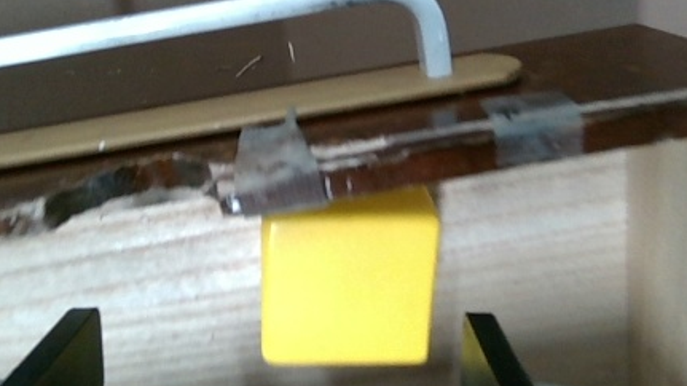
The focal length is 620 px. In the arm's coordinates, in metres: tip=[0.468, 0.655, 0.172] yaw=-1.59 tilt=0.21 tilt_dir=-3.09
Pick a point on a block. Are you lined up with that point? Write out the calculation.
Block: pixel (348, 278)
Going straight down, the gripper lands at: (289, 310)
Gap right in the image ≈ 0.016 m
Gap up in the image ≈ 0.010 m
Image right, in the arm's axes = (cos(yaw), sin(yaw)) = (cos(-1.59), sin(-1.59)) = (-0.019, -1.000)
Image up, in the arm's axes = (-sin(yaw), cos(yaw)) = (1.000, -0.019)
Move = gap right * image right + gap up * image up = 0.016 * (-0.019, -1.000) + 0.010 * (1.000, -0.019) = (0.010, -0.016) m
New position = tip + move = (0.468, 0.655) + (0.010, -0.016) = (0.478, 0.639) m
Distance to move = sqrt(0.010^2 + (-0.016)^2) = 0.019 m
Lined up (within 0.02 m)? 0.019 < 0.02, so yes
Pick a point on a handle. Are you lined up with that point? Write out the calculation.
Handle: pixel (134, 37)
Going straight down, the gripper lands at: (289, 310)
Gap right in the image ≈ -0.039 m
Gap up in the image ≈ 0.073 m
Image right, in the arm's axes = (cos(yaw), sin(yaw)) = (cos(-1.59), sin(-1.59)) = (-0.019, -1.000)
Image up, in the arm's axes = (-sin(yaw), cos(yaw)) = (1.000, -0.019)
Move = gap right * image right + gap up * image up = -0.039 * (-0.019, -1.000) + 0.073 * (1.000, -0.019) = (0.074, 0.038) m
New position = tip + move = (0.468, 0.655) + (0.074, 0.038) = (0.542, 0.693) m
Distance to move = sqrt(0.074^2 + 0.038^2) = 0.083 m
Lined up (within 0.02 m)? 0.083 >= 0.02, so no
